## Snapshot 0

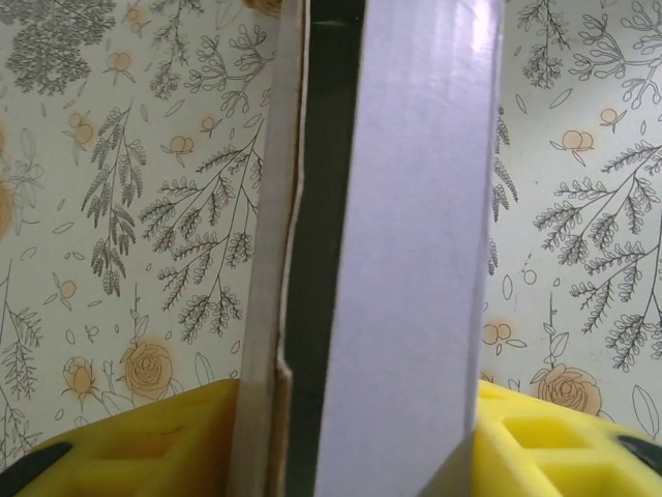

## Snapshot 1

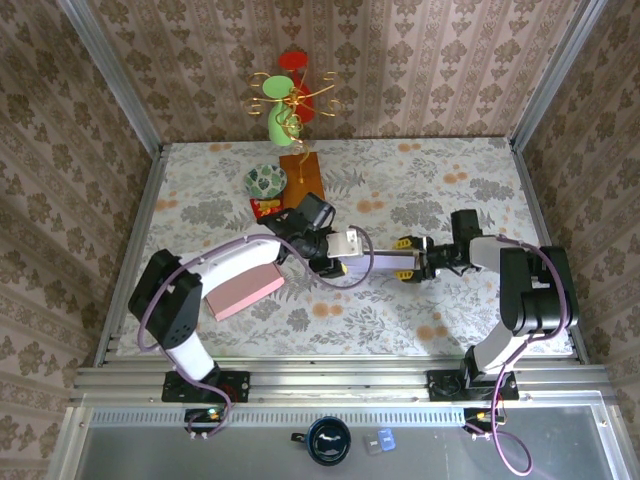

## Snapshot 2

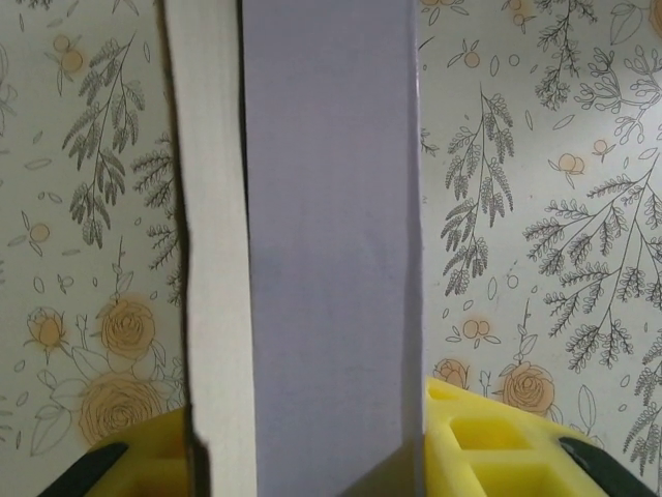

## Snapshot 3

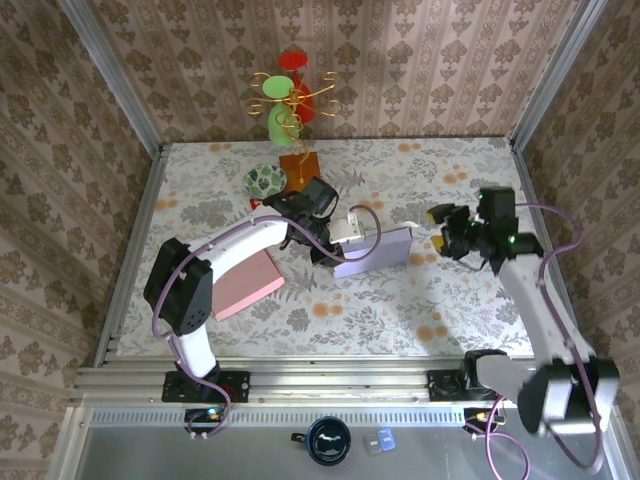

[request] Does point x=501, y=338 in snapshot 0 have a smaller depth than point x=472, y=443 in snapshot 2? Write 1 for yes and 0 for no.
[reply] 0
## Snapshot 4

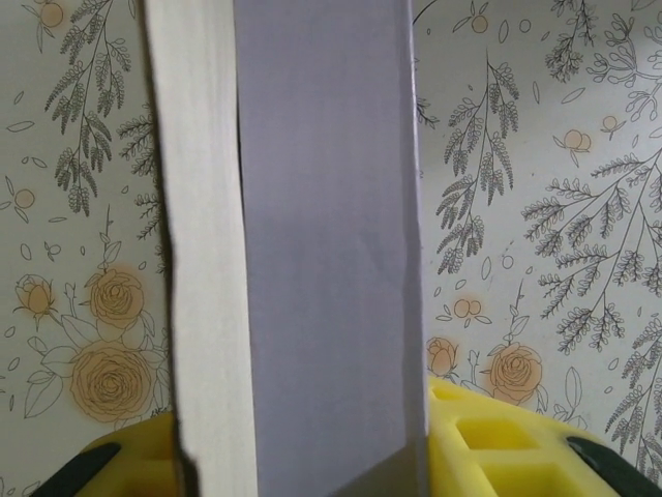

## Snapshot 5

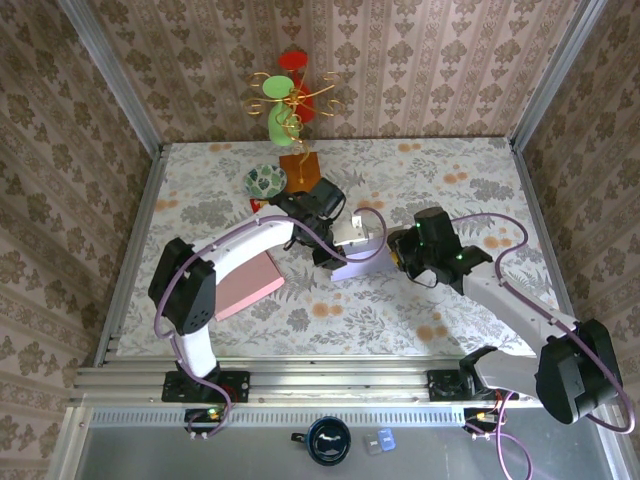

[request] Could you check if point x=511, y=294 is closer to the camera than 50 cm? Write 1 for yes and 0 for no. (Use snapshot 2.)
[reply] 1
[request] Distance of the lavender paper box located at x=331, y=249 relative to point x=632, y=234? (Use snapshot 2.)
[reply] 22 cm
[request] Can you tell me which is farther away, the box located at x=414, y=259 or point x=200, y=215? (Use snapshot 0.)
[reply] point x=200, y=215
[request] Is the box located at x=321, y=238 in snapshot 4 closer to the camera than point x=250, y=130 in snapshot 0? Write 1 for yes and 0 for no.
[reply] 1
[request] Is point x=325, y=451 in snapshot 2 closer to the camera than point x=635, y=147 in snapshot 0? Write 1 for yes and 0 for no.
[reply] 1
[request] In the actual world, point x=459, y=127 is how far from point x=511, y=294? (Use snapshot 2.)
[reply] 9 cm
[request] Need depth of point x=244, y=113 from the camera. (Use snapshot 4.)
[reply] 6 cm
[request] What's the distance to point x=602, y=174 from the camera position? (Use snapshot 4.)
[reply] 20 cm
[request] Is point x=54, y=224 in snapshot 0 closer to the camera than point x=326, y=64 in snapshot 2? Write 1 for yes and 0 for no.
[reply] 0
